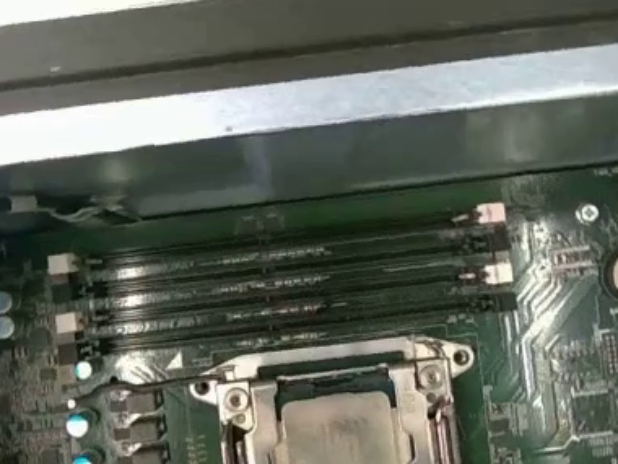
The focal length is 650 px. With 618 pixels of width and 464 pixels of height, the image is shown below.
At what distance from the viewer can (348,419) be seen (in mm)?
222

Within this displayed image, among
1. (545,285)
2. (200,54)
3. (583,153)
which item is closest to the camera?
(200,54)

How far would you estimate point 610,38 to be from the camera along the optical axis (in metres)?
0.089

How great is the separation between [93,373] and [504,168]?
0.161 meters

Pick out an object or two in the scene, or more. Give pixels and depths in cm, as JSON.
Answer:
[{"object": "green motherboard", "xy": [610, 386], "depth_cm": 23.4}, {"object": "cpu cover", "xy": [254, 442], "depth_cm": 22.2}]

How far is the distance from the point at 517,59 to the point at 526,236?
0.520 feet

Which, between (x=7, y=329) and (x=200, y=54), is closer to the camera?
(x=200, y=54)

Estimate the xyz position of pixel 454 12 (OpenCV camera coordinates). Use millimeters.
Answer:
(19, -29, 87)

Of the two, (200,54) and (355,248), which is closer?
(200,54)

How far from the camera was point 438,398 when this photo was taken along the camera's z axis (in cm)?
22.7

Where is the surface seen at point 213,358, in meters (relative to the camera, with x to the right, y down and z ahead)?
(-0.034, 0.046, 0.230)

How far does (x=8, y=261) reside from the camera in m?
0.231

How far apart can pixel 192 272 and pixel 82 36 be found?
0.152 m

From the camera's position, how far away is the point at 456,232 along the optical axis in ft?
0.763

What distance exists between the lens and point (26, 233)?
232mm

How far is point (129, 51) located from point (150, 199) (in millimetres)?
138

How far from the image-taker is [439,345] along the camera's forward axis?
23.0 cm

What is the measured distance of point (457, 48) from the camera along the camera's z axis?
0.088 meters
